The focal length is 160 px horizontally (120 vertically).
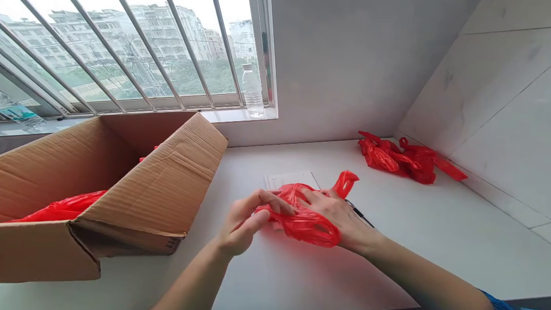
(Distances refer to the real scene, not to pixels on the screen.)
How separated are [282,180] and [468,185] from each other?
56.1 cm

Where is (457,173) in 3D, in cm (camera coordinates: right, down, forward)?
(48.6, 6.4, 42.9)

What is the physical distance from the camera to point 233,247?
0.676ft

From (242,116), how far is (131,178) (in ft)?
1.886

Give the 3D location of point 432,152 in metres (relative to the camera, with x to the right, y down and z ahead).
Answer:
(0.512, -0.010, 0.521)

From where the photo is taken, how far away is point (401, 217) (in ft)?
1.739

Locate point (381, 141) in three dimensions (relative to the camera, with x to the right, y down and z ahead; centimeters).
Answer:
(38.0, -6.2, 57.1)

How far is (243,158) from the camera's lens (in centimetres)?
62.8

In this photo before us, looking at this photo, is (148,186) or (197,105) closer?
(148,186)

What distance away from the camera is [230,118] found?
75.7 centimetres

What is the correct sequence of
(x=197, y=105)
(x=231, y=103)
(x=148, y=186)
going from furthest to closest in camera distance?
(x=231, y=103) → (x=197, y=105) → (x=148, y=186)

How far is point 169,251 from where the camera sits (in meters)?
0.361

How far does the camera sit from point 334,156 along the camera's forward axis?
62.6 cm

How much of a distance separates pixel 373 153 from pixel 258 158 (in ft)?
1.309

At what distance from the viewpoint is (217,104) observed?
78.9 cm

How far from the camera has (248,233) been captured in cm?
19.2

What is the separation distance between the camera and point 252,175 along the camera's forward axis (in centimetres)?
54.9

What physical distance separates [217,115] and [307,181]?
1.856 feet

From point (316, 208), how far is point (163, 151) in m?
0.329

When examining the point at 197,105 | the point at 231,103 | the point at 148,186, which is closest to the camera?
the point at 148,186

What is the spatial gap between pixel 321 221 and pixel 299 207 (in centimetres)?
6.2
